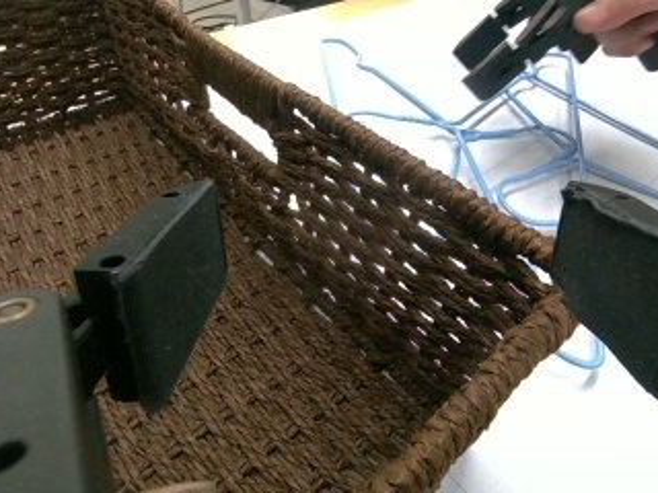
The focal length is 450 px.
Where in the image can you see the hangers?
(541, 132)

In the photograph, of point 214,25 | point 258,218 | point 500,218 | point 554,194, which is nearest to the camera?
point 500,218

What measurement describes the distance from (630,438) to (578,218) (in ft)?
0.574

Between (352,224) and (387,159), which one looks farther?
(352,224)

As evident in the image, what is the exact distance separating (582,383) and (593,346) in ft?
0.088

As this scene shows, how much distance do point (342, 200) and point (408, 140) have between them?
7.84 inches

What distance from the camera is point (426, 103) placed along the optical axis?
16.30 inches

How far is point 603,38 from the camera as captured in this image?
0.284 meters

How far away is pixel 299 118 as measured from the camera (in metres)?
0.195

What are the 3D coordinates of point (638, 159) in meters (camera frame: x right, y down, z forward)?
(0.265, -0.075, 0.361)

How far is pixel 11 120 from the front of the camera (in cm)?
34.4

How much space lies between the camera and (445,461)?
3.38 inches

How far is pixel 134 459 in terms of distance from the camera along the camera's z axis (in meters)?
0.192

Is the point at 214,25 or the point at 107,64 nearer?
the point at 107,64

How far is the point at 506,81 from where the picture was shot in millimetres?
303

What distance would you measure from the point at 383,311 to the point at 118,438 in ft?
0.418

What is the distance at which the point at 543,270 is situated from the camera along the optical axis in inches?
4.86

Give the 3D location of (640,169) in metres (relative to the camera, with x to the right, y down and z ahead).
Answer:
(0.259, -0.064, 0.351)
